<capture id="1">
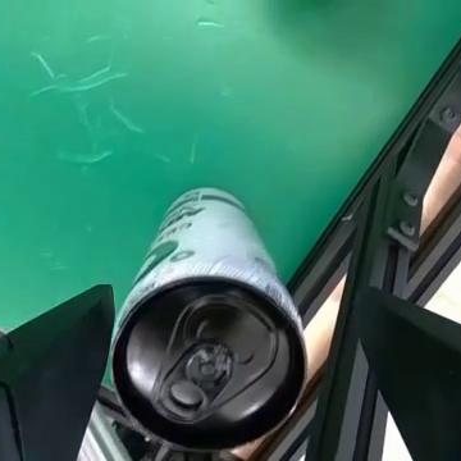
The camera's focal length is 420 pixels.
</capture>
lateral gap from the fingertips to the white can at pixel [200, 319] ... left 0.4 inches
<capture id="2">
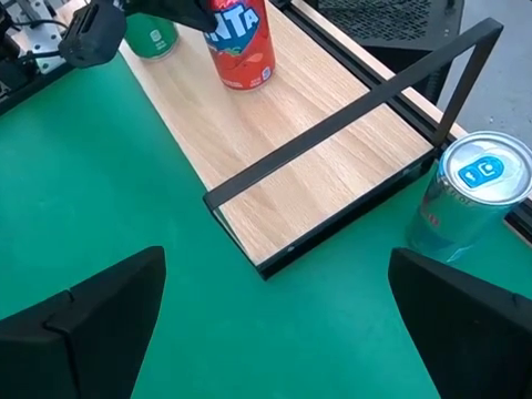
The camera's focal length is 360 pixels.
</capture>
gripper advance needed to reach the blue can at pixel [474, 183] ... 4.5 inches
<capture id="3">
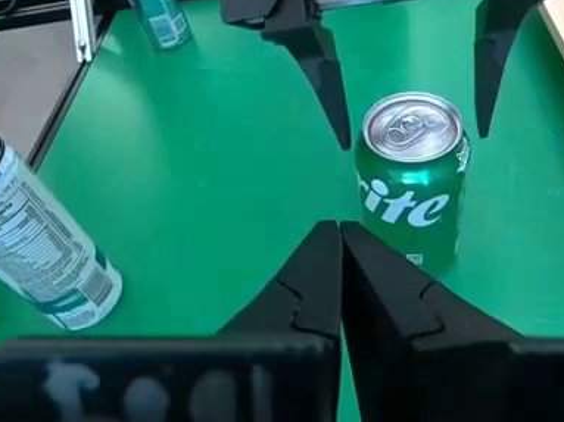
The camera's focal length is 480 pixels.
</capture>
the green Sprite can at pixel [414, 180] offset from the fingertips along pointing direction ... 5.4 inches
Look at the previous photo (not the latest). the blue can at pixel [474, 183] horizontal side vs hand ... right
